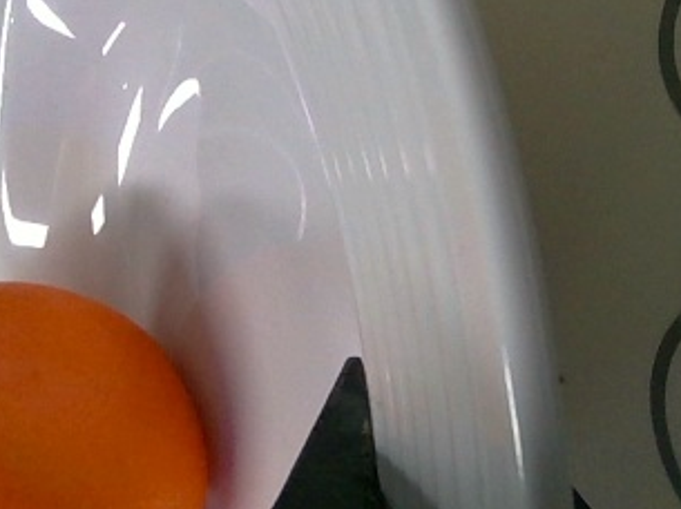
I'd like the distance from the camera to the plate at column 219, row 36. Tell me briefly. It's about 6 inches away.
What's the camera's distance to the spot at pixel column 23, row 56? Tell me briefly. Looks like 8 inches.
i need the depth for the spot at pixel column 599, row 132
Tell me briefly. 5 inches from the camera.
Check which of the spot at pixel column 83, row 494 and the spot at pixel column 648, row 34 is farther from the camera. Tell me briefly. The spot at pixel column 83, row 494 is the farther one.
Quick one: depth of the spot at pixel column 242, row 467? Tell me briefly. It's 7 inches away.
